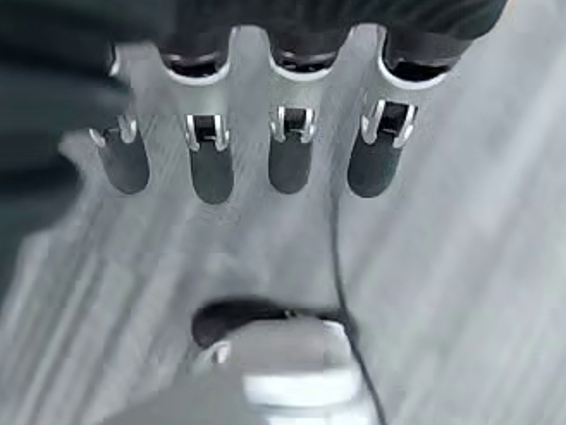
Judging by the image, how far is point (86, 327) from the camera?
61.7 centimetres

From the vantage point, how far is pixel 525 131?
2.225ft

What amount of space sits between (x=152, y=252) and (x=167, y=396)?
431 mm

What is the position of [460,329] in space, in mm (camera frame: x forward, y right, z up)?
(639, 194, -132)

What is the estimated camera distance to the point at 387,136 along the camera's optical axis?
0.182 metres

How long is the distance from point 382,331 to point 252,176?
0.761ft

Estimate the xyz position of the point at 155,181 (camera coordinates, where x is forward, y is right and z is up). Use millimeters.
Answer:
(649, -152, 38)

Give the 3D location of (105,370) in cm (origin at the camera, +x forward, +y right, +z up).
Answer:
(60.9, -21.0, -18.6)

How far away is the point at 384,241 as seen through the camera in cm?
64.9

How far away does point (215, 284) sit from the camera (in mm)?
632

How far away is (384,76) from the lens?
5.56 inches

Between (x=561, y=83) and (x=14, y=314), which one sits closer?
(x=14, y=314)

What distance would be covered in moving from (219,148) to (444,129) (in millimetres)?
536

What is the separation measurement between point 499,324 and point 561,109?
0.243 m

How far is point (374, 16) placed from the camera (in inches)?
2.93

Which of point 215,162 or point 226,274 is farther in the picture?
point 226,274

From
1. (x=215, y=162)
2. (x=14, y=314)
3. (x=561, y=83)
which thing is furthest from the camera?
(x=561, y=83)

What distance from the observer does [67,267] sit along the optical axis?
628mm

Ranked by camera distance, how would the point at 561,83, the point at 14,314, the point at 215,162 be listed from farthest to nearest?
the point at 561,83 > the point at 14,314 > the point at 215,162

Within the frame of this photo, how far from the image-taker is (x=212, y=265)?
25.01 inches

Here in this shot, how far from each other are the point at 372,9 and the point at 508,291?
63.2cm
